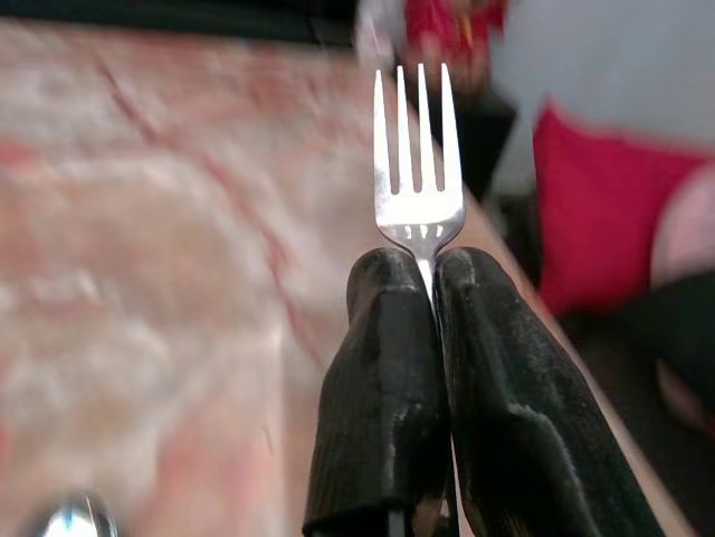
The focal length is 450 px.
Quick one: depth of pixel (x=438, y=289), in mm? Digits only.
88

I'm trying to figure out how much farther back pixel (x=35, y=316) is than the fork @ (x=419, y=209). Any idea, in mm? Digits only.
122

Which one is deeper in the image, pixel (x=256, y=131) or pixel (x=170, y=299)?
pixel (x=256, y=131)

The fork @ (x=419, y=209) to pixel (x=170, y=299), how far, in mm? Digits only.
204

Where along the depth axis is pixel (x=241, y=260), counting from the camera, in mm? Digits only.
313

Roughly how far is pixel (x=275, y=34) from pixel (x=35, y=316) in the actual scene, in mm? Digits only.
808

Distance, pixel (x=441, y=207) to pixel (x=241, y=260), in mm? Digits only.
221

